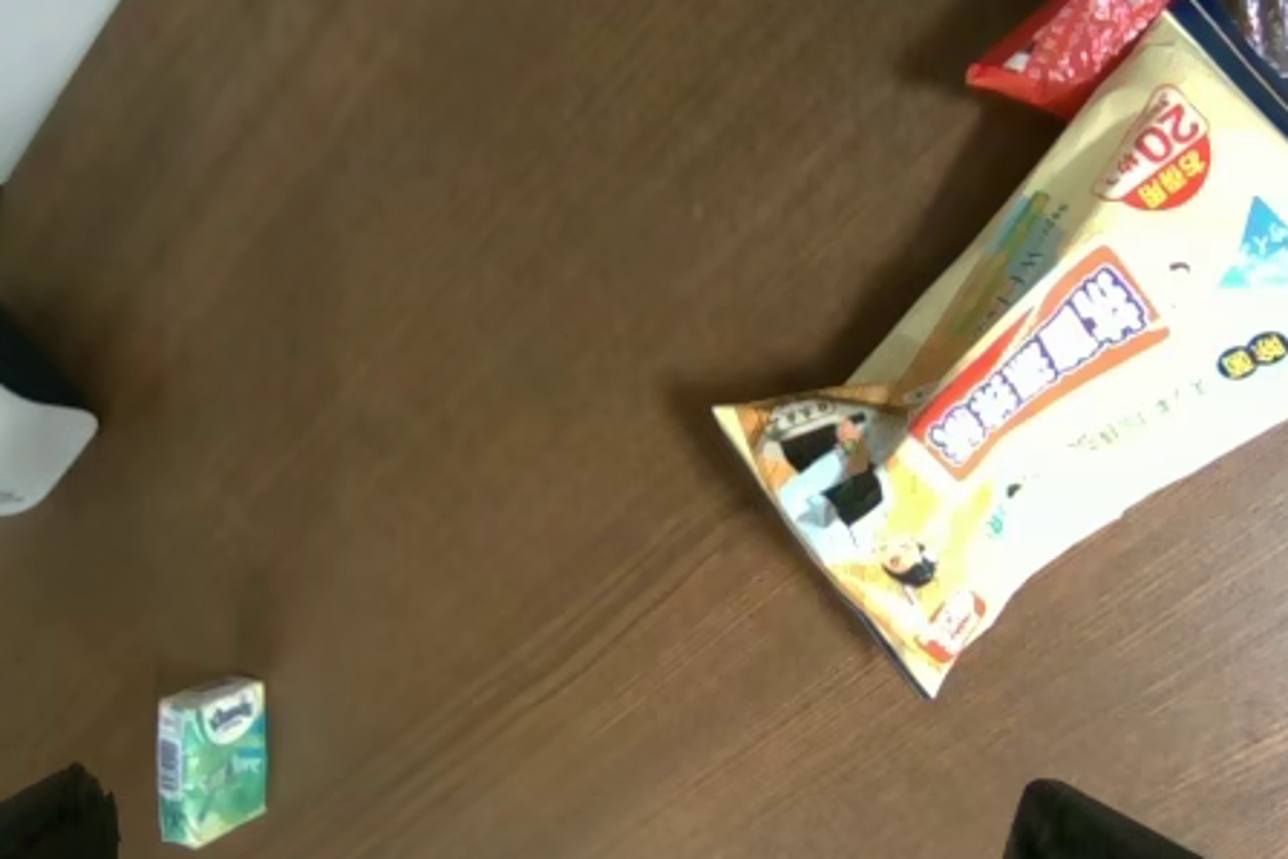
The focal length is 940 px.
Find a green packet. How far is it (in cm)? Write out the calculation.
Location: (214, 742)
Endpoints: (213, 684), (213, 837)
Size in the image = 837 − 684 = 153 px
Actual size ≈ 7.7 cm
Distance from the camera = focal length × actual size ÷ size in the image = 940 × 7.7 ÷ 153 = 47.3 cm
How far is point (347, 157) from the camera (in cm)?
45.1
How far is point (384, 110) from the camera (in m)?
0.44
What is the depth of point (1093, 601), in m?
0.36
